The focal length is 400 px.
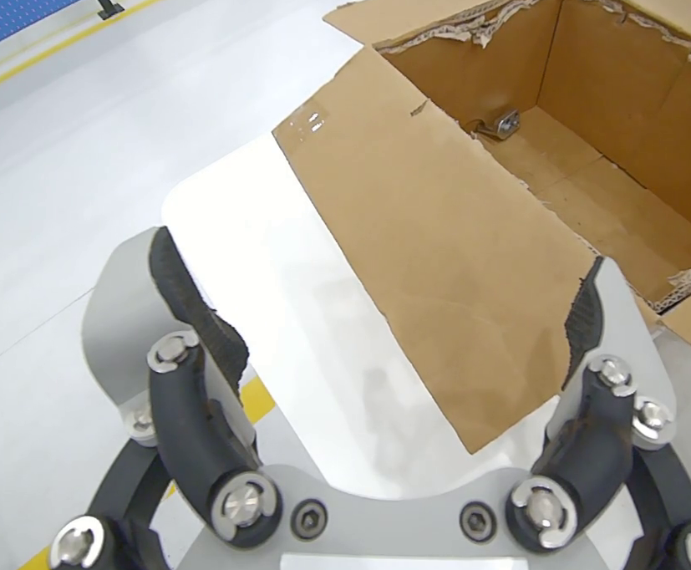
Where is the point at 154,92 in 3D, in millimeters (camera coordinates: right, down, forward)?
(-834, -832, 1718)

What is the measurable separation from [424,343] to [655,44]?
35.7cm

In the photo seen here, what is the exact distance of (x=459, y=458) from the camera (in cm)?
30.5

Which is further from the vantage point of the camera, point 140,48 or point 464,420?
point 140,48

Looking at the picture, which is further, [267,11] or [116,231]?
[267,11]

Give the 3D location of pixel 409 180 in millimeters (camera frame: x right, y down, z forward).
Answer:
(42, -69, 258)

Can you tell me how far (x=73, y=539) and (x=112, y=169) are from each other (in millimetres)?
1723

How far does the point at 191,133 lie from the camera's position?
153.7 centimetres

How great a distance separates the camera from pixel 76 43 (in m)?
2.097

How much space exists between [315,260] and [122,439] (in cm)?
90.8

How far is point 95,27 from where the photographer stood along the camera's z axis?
215.3 cm

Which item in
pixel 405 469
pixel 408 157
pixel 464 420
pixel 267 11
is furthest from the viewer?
pixel 267 11

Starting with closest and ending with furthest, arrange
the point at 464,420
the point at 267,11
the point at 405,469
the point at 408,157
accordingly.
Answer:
the point at 464,420, the point at 408,157, the point at 405,469, the point at 267,11

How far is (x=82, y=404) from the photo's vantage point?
1.111 metres

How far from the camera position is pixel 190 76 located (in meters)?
1.736

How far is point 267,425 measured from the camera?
0.985 meters

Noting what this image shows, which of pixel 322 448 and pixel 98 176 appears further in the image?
pixel 98 176

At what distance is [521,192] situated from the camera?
0.221 meters

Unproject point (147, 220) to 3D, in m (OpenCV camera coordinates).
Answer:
(-0.653, -0.215, 1.365)

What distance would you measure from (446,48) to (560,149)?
184mm

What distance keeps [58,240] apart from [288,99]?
37.24 inches

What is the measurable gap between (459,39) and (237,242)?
0.314 metres

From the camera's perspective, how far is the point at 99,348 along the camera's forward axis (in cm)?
9.8
